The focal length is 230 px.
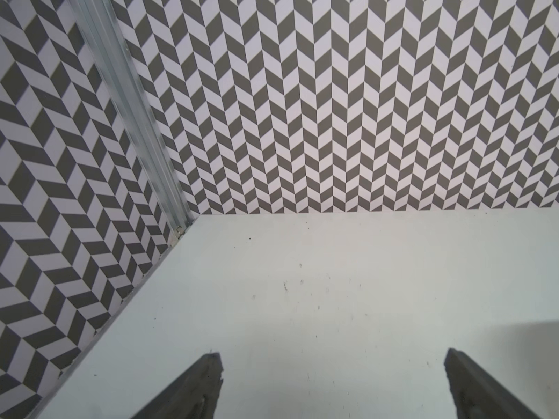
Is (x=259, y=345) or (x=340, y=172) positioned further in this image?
(x=340, y=172)

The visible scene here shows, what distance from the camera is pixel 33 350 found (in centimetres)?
29.6

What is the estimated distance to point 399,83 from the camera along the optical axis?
14.27 inches

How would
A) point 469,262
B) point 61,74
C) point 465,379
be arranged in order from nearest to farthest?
point 465,379 < point 469,262 < point 61,74

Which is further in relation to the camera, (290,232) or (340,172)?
(340,172)

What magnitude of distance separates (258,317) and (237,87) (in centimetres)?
33.1

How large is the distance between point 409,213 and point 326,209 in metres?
0.158

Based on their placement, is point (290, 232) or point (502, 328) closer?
point (502, 328)

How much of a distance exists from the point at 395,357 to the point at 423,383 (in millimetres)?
27

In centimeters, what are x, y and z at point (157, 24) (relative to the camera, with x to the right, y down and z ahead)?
(-17.3, -25.2, 37.3)

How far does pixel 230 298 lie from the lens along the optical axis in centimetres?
29.0

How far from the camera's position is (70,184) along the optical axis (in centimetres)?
34.0

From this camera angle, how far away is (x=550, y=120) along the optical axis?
0.355 meters

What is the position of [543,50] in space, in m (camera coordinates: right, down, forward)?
(0.406, -0.231, 0.315)

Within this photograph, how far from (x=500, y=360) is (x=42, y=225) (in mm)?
501

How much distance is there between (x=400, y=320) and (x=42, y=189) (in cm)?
43.0

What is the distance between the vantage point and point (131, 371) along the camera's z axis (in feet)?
0.781

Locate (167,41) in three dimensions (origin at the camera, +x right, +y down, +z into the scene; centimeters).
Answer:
(-16.4, -23.6, 38.2)

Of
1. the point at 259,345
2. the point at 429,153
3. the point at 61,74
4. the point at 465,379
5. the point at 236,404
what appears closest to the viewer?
the point at 465,379

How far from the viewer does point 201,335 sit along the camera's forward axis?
255 millimetres

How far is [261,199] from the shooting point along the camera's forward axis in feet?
1.609

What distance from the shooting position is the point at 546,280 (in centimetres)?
24.7

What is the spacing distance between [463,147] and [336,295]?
1.172 ft
